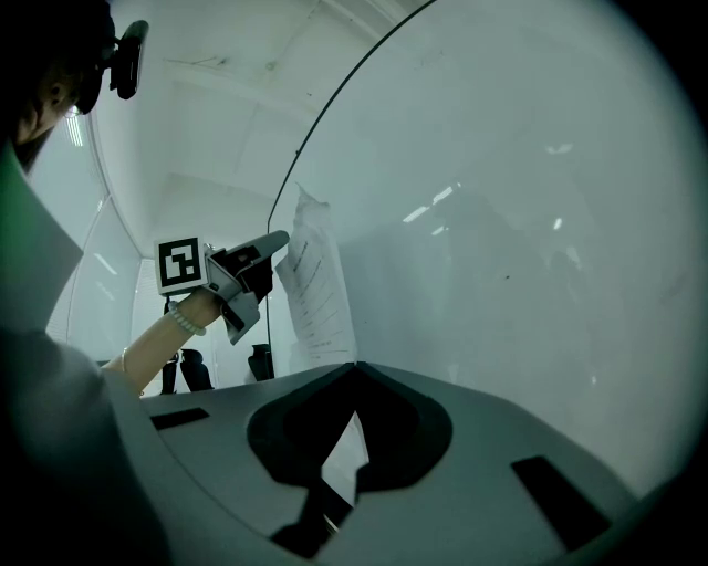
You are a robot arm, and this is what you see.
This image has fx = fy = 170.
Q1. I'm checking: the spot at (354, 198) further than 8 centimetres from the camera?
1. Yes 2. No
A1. 1

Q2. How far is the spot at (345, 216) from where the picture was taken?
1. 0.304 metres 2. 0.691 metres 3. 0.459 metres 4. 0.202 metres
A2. 4

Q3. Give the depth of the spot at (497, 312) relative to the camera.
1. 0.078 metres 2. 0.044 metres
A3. 1

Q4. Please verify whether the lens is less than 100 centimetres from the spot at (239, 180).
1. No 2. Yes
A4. 1

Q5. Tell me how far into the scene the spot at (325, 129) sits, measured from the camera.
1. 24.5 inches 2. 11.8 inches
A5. 2

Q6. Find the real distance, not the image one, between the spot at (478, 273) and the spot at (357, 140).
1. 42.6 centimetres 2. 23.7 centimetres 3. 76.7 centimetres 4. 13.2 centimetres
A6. 2

